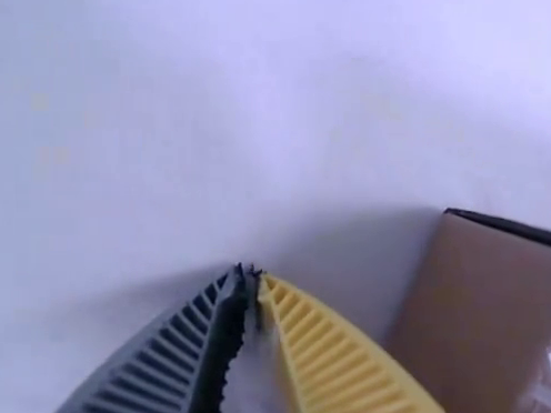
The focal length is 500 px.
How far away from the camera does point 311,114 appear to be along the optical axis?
0.142m

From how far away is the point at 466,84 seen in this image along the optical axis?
0.145 metres

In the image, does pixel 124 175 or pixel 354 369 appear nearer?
pixel 354 369

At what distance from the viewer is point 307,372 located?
0.099 metres

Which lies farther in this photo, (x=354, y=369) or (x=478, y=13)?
(x=478, y=13)

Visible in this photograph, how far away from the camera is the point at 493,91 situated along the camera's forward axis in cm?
14.6

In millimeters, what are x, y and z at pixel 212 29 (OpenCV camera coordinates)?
(-17, -48, 137)

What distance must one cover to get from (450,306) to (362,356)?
0.044m

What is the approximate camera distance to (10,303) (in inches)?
5.63

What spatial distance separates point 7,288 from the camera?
0.142 meters

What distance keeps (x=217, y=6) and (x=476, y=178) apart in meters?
0.090

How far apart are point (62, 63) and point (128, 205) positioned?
0.041 metres

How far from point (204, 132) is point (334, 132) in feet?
0.121

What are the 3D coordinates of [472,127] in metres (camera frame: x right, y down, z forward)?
(0.058, -0.023, 0.147)

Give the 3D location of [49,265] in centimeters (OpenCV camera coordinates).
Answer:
(-6.3, 1.7, 14.2)

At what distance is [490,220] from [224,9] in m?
0.093

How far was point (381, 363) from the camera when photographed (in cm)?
9.9

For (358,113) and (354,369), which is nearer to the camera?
(354,369)

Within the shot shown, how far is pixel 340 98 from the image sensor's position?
14.3 cm

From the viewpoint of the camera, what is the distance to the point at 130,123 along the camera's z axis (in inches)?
5.45

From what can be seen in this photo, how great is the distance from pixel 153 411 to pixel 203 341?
0.064 ft
